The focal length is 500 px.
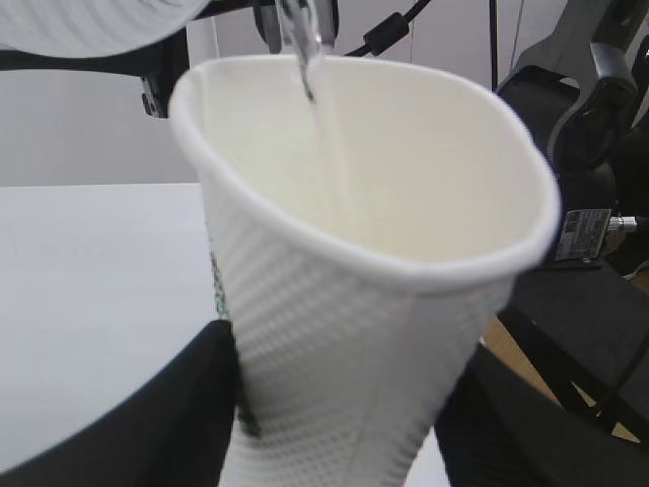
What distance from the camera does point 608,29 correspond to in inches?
13.93

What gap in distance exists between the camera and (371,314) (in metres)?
0.070

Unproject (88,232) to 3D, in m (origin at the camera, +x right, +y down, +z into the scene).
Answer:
(-0.270, 0.006, 0.576)

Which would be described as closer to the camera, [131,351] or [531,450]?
[531,450]

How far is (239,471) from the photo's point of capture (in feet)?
0.381

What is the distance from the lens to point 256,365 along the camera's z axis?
3.68 inches

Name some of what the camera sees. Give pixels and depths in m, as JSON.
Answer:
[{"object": "cup", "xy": [406, 152], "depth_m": 0.121}]

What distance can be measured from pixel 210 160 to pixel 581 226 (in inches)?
16.89

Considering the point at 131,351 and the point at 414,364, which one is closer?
the point at 414,364

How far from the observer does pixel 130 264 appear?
52.1 centimetres

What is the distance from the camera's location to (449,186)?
11.4 centimetres

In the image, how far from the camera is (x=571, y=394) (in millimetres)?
401

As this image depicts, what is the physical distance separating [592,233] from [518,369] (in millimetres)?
135

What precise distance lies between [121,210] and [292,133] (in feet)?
1.817

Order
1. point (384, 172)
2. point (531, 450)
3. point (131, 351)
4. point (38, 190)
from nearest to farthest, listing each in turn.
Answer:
point (531, 450) → point (384, 172) → point (131, 351) → point (38, 190)

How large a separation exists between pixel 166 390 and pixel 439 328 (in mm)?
48

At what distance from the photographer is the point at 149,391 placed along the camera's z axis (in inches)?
3.39

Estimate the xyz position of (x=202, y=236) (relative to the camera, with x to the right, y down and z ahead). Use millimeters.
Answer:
(-138, 11, 564)
